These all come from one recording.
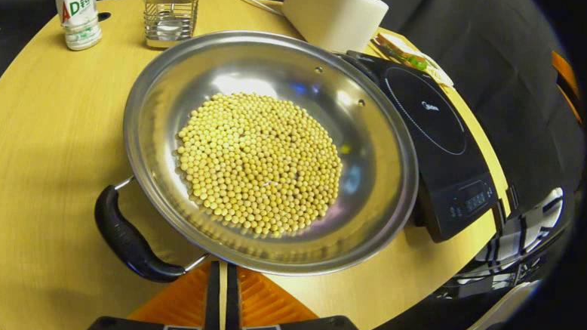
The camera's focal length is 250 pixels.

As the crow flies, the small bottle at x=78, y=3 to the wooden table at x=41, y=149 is 25.4 cm.
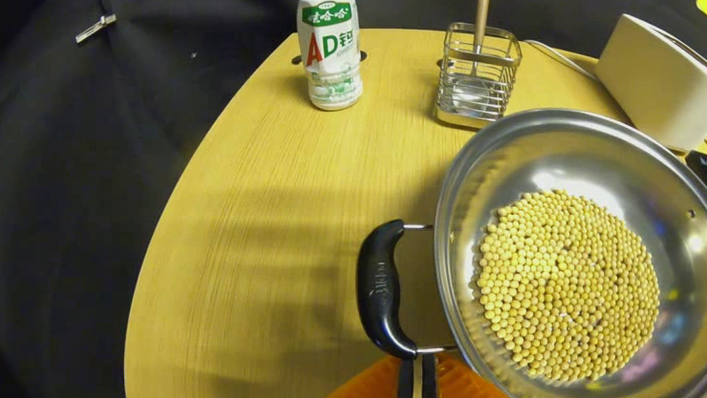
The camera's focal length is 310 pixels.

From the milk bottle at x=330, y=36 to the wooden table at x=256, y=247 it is 22.8 cm.
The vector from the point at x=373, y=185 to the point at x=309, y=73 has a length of 16.1 cm.
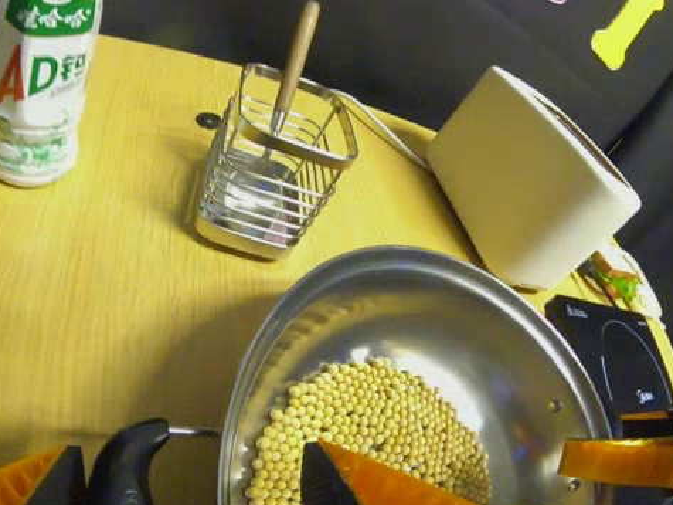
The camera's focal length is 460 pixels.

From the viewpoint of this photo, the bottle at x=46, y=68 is 18.1 cm away.
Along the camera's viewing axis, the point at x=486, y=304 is 28.9 cm out.
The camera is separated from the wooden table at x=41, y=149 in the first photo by 14.9 cm.
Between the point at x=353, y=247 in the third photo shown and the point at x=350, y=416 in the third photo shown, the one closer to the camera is the point at x=350, y=416 in the third photo shown.
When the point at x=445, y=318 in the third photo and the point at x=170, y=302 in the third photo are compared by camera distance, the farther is the point at x=445, y=318 in the third photo.
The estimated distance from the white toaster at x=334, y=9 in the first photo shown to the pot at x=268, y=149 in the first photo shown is 31.7 cm.
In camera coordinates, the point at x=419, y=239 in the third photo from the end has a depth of 29.0 cm.
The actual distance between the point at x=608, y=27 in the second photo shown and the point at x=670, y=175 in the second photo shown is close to 58.0 cm.
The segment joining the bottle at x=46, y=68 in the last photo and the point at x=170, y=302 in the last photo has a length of 16.4 cm.
